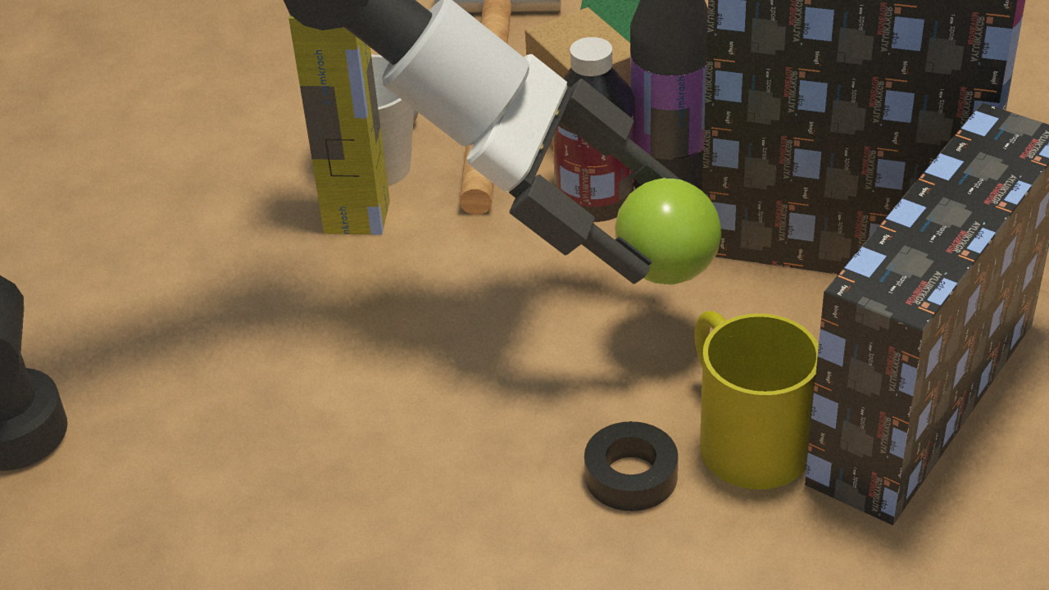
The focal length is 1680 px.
The box at (929,313) closer than 200 centimeters to the lens? Return a boolean. True
Pixel (915,342) closer than pixel (237,457)? Return a boolean. True
Give the depth of the mug at (751,420) relative to the camera. [cm] 101.7 centimeters
what is distance of pixel (742,82) to the camera
[cm] 111.7 centimeters
Estimate depth: pixel (934,458). [cm] 105.7 centimeters
Need depth of pixel (356,120) from the camera. [cm] 119.0 centimeters
Pixel (887,495) is how far from the camera? [cm] 101.7 centimeters
Given 50 centimeters, is pixel (785,353) nearer the camera than that? Return a boolean. False
